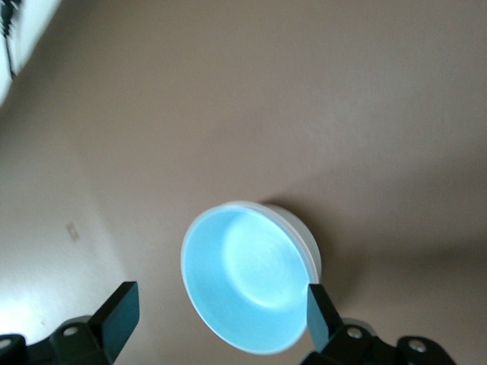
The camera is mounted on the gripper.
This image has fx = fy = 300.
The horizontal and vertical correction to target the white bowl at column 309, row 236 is 7 cm right and 0 cm up.
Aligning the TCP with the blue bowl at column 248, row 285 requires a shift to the right.
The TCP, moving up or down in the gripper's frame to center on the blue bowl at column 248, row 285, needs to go 5 cm down.
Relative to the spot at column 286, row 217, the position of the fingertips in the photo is lower.
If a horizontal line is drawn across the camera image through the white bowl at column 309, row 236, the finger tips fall below it.
